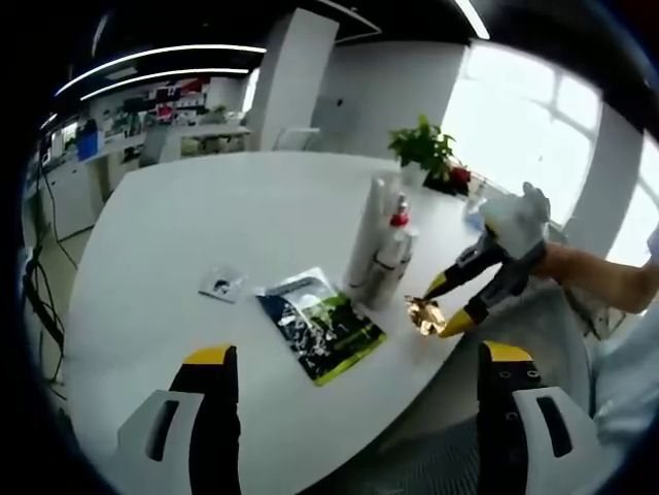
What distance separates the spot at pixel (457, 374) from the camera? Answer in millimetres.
Roughly 239 millimetres.
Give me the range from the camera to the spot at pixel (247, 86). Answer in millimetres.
Close to 3607 millimetres.
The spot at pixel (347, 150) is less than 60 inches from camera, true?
no
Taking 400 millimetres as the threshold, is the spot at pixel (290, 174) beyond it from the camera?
yes
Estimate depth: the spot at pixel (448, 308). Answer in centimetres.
It's about 35.0 centimetres away.
